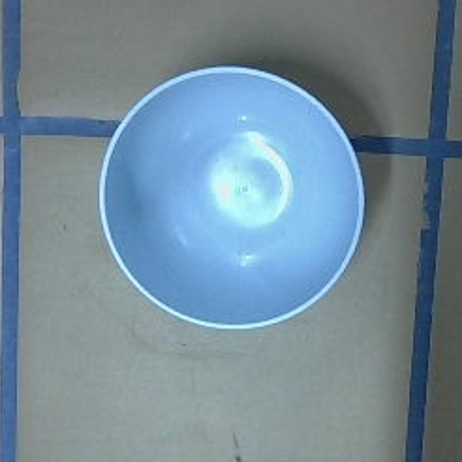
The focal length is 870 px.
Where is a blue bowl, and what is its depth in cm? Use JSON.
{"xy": [230, 186], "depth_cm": 49.3}
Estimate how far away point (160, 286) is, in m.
0.456
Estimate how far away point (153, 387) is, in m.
0.512
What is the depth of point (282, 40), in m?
0.486
